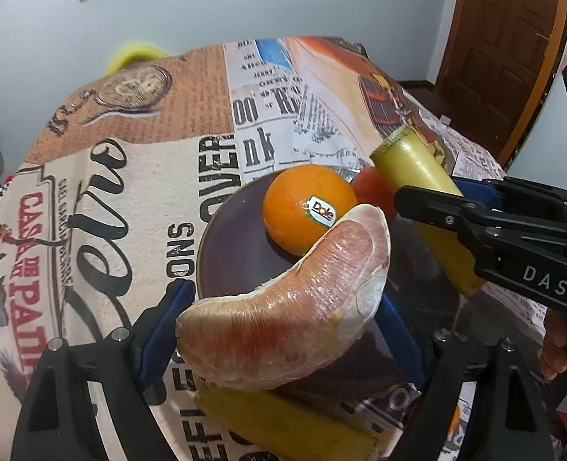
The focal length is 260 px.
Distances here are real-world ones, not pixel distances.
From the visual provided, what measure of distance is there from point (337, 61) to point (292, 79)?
0.101 metres

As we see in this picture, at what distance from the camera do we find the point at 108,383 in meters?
0.048

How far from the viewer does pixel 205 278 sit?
15.6 cm

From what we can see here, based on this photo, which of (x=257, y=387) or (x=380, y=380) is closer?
(x=257, y=387)

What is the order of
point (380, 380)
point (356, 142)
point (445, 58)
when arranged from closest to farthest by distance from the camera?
point (380, 380), point (356, 142), point (445, 58)

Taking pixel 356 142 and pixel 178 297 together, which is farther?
pixel 356 142

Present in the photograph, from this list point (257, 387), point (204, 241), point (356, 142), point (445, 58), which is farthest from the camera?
point (445, 58)

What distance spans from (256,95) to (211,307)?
31.1 cm

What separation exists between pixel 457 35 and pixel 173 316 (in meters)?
2.275

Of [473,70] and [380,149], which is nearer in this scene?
[380,149]

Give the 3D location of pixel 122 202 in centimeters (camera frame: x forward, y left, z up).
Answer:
(21.1, 15.5, 2.5)

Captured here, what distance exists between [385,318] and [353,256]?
2.9 centimetres

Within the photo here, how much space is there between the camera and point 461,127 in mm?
1410

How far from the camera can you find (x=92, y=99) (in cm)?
26.5

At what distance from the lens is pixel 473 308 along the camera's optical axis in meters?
0.166

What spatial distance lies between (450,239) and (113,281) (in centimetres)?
23.7

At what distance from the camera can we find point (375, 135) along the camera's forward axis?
0.906 feet

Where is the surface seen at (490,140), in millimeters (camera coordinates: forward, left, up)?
(1400, -1602, 654)

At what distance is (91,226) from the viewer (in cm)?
18.4

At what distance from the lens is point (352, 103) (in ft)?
0.987

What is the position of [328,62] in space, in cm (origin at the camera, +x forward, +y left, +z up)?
(34.9, -7.5, 27.3)

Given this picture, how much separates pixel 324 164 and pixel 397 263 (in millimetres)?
124

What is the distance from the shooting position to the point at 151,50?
780 mm
